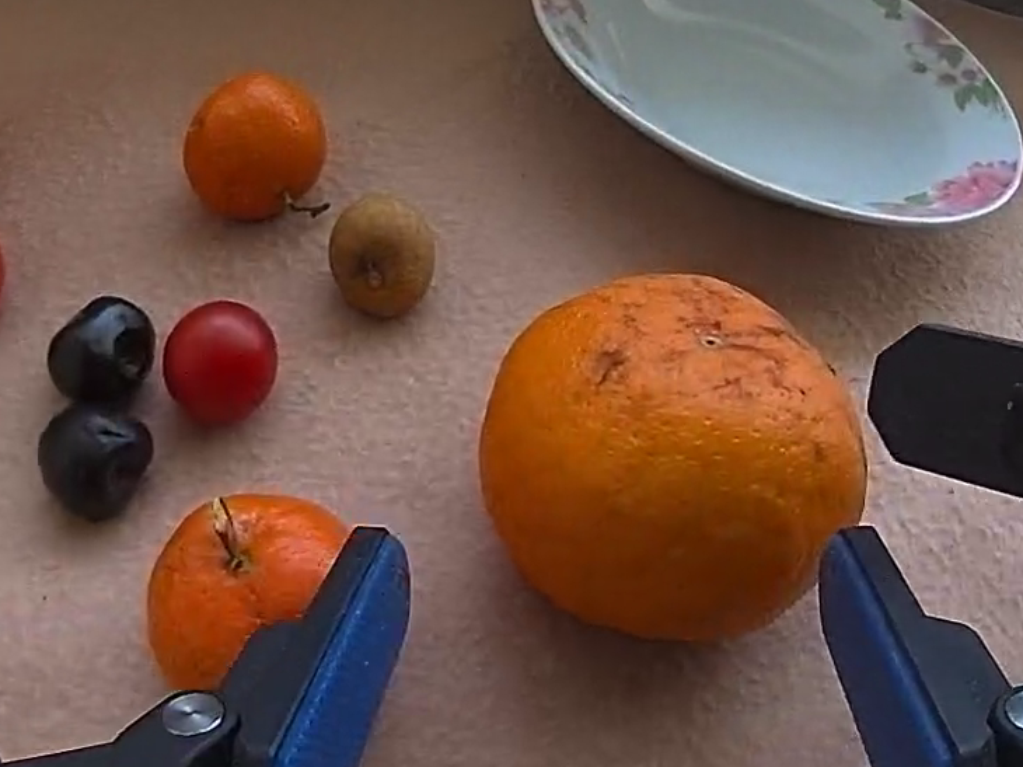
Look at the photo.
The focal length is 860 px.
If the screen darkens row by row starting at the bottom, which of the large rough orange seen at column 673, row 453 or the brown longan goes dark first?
The large rough orange
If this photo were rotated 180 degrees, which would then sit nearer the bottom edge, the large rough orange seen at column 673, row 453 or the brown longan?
The brown longan
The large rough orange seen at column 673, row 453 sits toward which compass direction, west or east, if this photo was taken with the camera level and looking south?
West
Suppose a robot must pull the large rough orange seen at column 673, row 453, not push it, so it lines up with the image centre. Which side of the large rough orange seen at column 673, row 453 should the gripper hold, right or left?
Left
